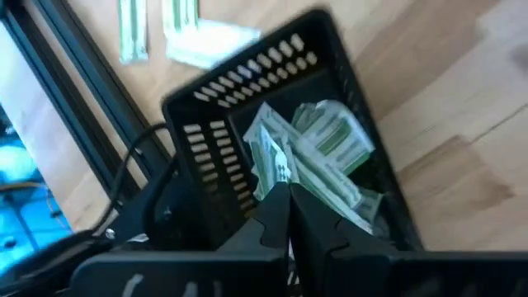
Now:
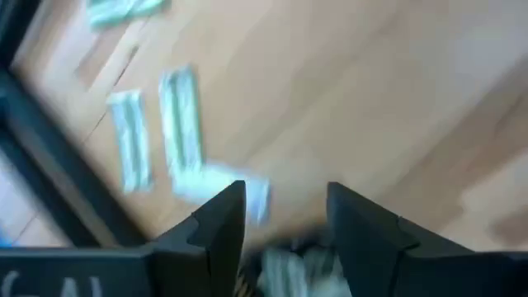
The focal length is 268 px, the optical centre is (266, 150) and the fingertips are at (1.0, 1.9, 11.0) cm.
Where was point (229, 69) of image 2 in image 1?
out of view
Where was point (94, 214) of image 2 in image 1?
[94, 95]
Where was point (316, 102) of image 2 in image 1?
out of view
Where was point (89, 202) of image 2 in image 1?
[90, 81]
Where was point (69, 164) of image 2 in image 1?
[71, 33]
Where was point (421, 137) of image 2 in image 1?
out of view
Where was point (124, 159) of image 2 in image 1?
[124, 22]
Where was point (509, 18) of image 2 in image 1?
out of view
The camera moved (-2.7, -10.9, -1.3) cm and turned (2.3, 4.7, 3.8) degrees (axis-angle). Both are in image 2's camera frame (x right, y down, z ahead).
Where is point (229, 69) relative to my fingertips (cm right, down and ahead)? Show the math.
Match in image 1: out of view, so can't triangulate
Depth by eye ≈ 21.5 cm
Right of the camera = (x - centre x) * depth / focal length = (229 - 266) * 21.5 / 268 = -3.0 cm
Down from the camera = (y - centre y) * depth / focal length = (69 - 150) * 21.5 / 268 = -6.5 cm
Offset = (right, down, depth) - fingertips = (-3.0, -6.5, 21.5) - (1.0, 1.9, 11.0) = (-4.0, -8.4, 10.5) cm
Is that point where the fingertips would close? no
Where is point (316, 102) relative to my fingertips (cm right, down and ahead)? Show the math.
Match in image 1: out of view, so can't triangulate
Depth by eye ≈ 19.6 cm
Right of the camera = (x - centre x) * depth / focal length = (316 - 266) * 19.6 / 268 = 3.7 cm
Down from the camera = (y - centre y) * depth / focal length = (102 - 150) * 19.6 / 268 = -3.5 cm
Offset = (right, down, depth) - fingertips = (3.7, -3.5, 19.6) - (1.0, 1.9, 11.0) = (2.7, -5.4, 8.6) cm
Is that point where the fingertips would close? no
